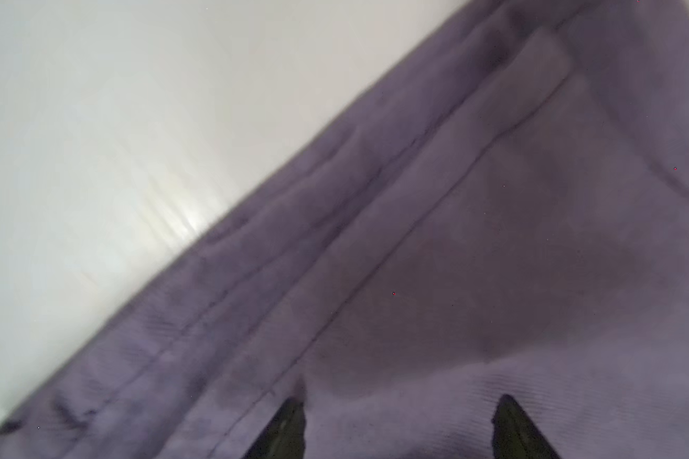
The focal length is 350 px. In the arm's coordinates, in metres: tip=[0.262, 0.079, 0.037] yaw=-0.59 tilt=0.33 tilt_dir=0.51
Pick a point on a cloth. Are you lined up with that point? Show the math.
Cloth: pixel (549, 230)
Going straight down, the gripper lands at: (391, 380)
Offset right in the image: about 0.049 m
Offset up in the image: about 0.042 m
Image right, in the arm's axes = (cos(yaw), sin(yaw)) = (cos(-0.59), sin(-0.59)) = (0.831, -0.556)
Image up, in the arm's axes = (-sin(yaw), cos(yaw)) = (0.556, 0.831)
Move = offset right * image right + offset up * image up = 0.049 * (0.831, -0.556) + 0.042 * (0.556, 0.831) = (0.064, 0.008) m
New position = tip + move = (0.262, 0.079) + (0.064, 0.008) = (0.326, 0.087) m
Length of the move = sqrt(0.064^2 + 0.008^2) = 0.064 m
Lined up (within 0.02 m)? 0.064 >= 0.02, so no
